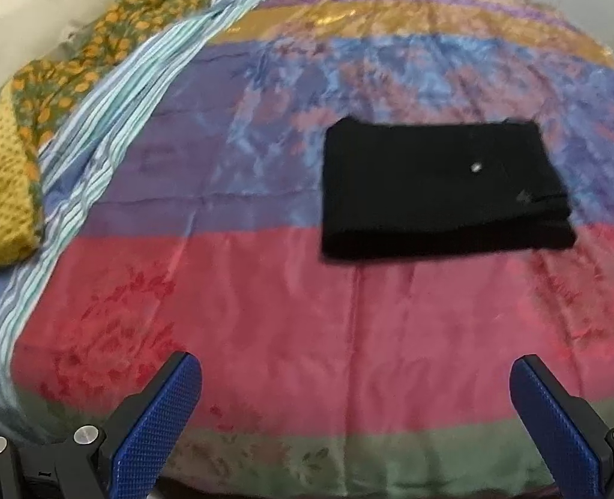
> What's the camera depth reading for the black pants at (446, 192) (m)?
0.408 meters.
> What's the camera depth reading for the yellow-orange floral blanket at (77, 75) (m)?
0.711 meters.
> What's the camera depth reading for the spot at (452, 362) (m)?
0.308 meters.
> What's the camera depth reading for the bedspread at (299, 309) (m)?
0.374 meters.
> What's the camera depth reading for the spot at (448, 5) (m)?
1.014 meters.
